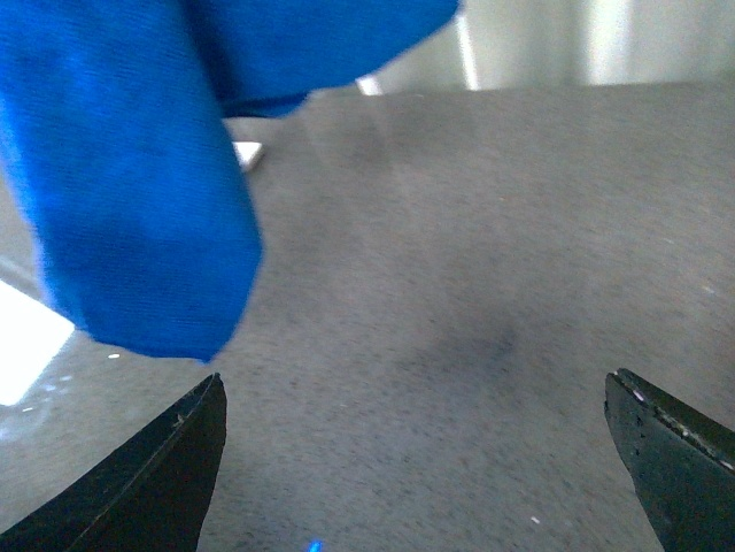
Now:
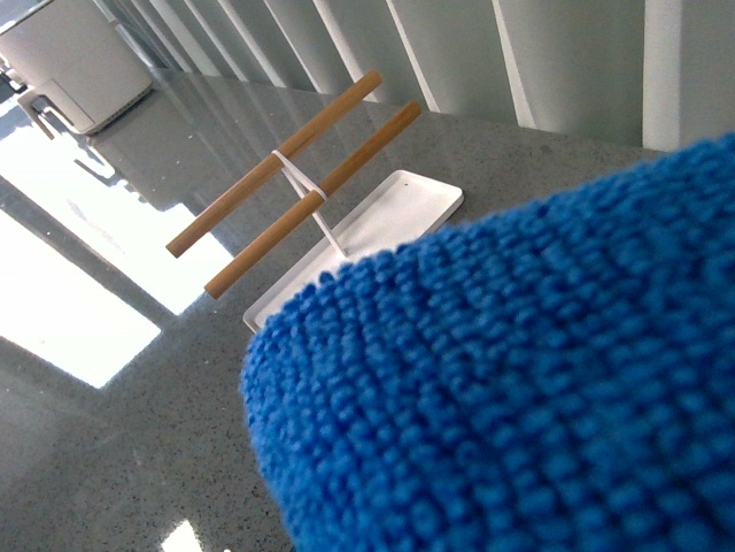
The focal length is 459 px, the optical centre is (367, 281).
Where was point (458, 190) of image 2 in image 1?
[257, 144]
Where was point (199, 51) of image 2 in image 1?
out of view
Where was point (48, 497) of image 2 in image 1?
out of view
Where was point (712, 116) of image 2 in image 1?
[387, 69]
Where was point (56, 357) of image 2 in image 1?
out of view
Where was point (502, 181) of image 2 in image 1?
[285, 133]
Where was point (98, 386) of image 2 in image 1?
out of view
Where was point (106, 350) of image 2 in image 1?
out of view
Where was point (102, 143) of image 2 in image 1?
out of view
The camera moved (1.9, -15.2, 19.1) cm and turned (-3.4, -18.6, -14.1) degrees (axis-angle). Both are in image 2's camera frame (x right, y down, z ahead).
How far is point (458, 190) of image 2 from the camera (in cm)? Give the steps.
Match in image 1: (257, 144)
Lens distortion: small
Corrected for the turn = (257, 144) rotated by (3.4, 18.6, 14.1) degrees = (446, 111)
Shift in y = 111 - 190 = -79 px
Pixels from centre = 111 - 281 = -170 px
Depth = (focal length * move down - pixels from centre * move ahead) / shift = (459 * (-15.2) - (-170) * 19.1) / (-79) = (-6976.8 - (-3247)) / (-79) = -3729.8 / (-79) = 47.2 cm
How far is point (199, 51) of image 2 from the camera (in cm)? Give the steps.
Match in image 1: out of view, so can't triangulate
Depth by eye: about 118.8 cm
